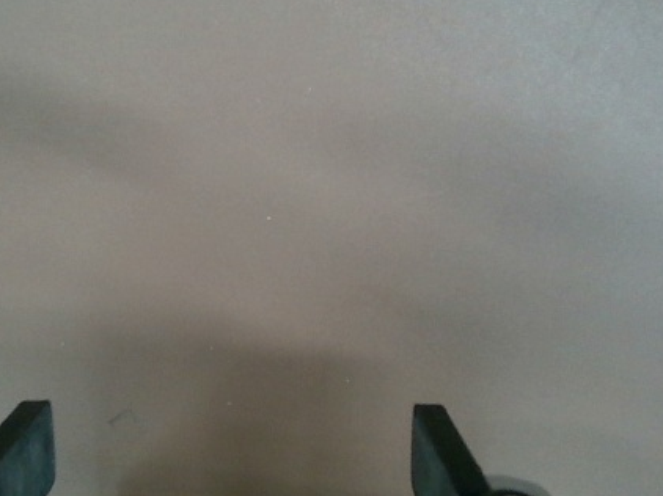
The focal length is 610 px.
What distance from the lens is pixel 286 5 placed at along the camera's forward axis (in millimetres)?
314

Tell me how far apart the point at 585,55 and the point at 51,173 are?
0.309 meters

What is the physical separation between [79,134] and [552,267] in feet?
0.986

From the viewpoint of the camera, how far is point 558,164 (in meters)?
0.372

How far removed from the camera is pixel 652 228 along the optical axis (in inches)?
15.73

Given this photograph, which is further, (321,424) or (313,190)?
(321,424)

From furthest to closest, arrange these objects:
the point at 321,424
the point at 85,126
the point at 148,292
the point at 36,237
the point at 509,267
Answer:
the point at 321,424 → the point at 509,267 → the point at 148,292 → the point at 36,237 → the point at 85,126

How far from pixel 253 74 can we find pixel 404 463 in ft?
0.979

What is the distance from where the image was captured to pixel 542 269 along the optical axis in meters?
0.402

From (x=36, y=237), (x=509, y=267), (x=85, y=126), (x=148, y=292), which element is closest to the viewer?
(x=85, y=126)

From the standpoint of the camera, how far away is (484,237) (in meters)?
0.387

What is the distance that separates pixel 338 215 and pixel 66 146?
163mm

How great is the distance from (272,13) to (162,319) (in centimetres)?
19.9

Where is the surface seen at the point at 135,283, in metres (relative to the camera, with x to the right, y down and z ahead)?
(-0.121, 0.022, 0.370)

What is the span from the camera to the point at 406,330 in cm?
40.9

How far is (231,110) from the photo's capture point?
33.3 centimetres

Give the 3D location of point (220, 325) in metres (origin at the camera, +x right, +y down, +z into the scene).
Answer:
(-0.072, 0.050, 0.390)

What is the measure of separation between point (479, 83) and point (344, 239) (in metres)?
0.119

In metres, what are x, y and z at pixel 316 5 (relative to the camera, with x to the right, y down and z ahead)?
(-0.008, -0.129, 0.316)

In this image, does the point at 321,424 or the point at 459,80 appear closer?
the point at 459,80

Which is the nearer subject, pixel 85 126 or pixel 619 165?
pixel 85 126

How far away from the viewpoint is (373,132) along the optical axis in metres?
0.349

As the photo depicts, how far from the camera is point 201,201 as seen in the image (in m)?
0.353
